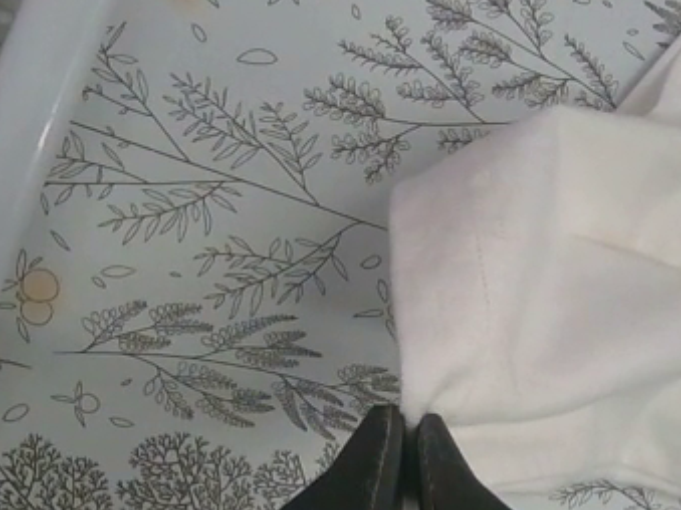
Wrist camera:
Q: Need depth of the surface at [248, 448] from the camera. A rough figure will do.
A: 239 mm.
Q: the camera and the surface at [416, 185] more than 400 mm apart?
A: Nope.
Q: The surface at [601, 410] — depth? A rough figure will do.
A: 229 mm.
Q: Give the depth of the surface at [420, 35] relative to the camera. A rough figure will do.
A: 253 mm.
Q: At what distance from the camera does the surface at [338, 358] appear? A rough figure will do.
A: 244 mm.
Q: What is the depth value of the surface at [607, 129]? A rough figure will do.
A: 239 mm.
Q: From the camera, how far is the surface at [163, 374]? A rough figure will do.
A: 237 mm.
